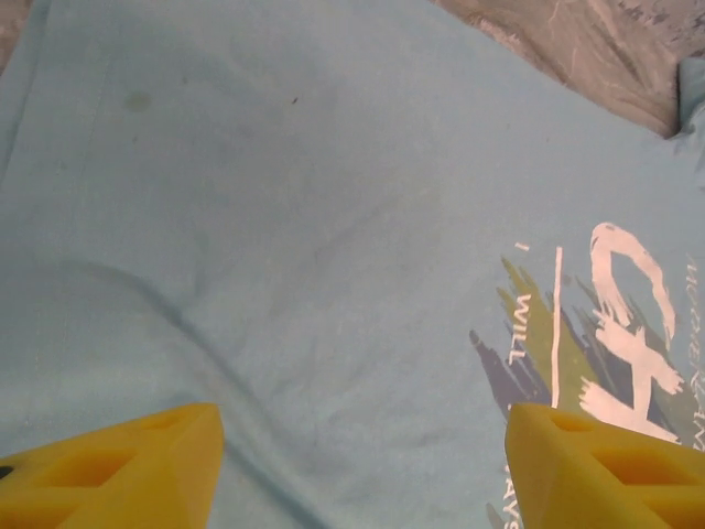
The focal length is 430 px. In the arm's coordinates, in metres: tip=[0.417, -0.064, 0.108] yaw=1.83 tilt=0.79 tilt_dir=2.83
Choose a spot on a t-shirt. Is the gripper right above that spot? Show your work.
T-shirt: at (326, 219)
Where the gripper would land: (255, 392)
Gap right in the picture: about 0.029 m
Gap up in the picture: about 0.075 m
Picture right, in the arm's axes = (cos(yaw), sin(yaw)) = (cos(1.83), sin(1.83)) = (-0.256, 0.967)
Picture up, in the arm's axes = (-sin(yaw), cos(yaw)) = (-0.967, -0.256)
Move = gap right * picture right + gap up * picture up = 0.029 * (-0.256, 0.967) + 0.075 * (-0.967, -0.256) = (-0.080, 0.009) m
New position = tip + move = (0.417, -0.064) + (-0.080, 0.009) = (0.337, -0.055) m
Length of the move = sqrt((-0.080)^2 + 0.009^2) = 0.081 m
Lined up (within 0.02 m)? 0.081 >= 0.02, so no
